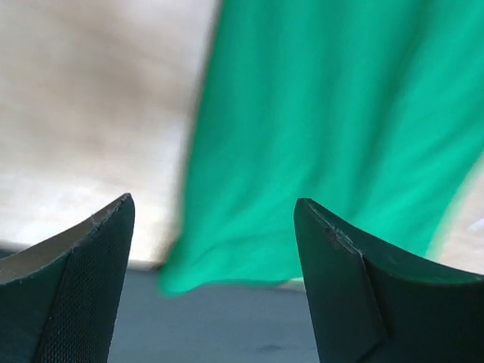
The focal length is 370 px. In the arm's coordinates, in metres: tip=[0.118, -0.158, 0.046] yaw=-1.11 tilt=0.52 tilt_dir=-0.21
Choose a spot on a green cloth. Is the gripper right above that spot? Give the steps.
Green cloth: pixel (364, 79)
Where the gripper would land: (189, 163)
Offset right in the picture ~ 0.095 m
Offset up in the picture ~ 0.036 m
Picture right, in the arm's axes = (cos(yaw), sin(yaw)) = (cos(-1.11), sin(-1.11)) = (0.445, -0.896)
Picture up, in the arm's axes = (-sin(yaw), cos(yaw)) = (0.896, 0.445)
Move = offset right * picture right + offset up * picture up = 0.095 * (0.445, -0.896) + 0.036 * (0.896, 0.445) = (0.075, -0.069) m
Goal = tip + move = (0.118, -0.158) + (0.075, -0.069) = (0.193, -0.227) m
Distance to move = sqrt(0.075**2 + (-0.069)**2) = 0.102 m
Lined up (within 0.02 m)? 0.102 >= 0.02, so no
